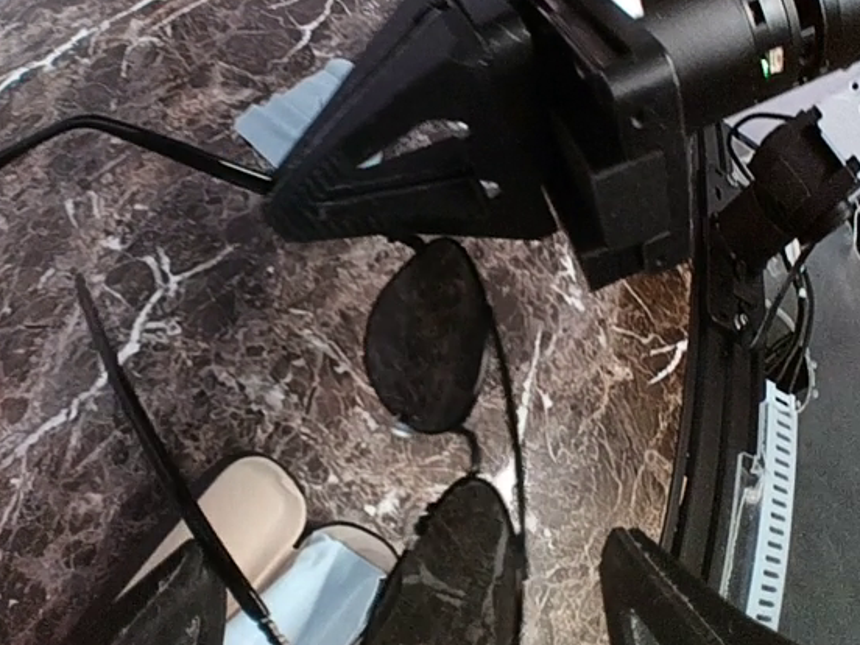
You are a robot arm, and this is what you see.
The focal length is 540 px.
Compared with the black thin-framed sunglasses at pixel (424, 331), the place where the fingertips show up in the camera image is lower.
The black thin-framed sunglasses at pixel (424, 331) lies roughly 7.6 cm from the fingertips.
